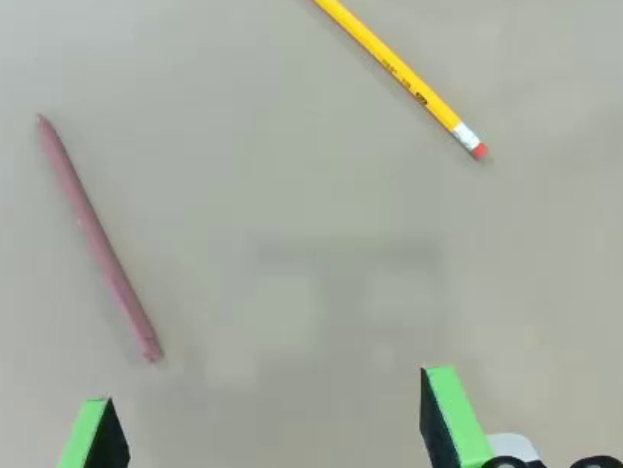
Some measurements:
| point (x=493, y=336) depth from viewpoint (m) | 0.242 |
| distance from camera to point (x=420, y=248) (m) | 0.249 |
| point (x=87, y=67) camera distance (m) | 0.271 |
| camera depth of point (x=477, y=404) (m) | 0.239 |
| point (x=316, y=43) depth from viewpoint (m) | 0.263 |
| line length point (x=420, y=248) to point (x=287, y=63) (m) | 0.110 |
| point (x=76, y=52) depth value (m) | 0.273 |
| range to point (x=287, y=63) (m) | 0.263 |
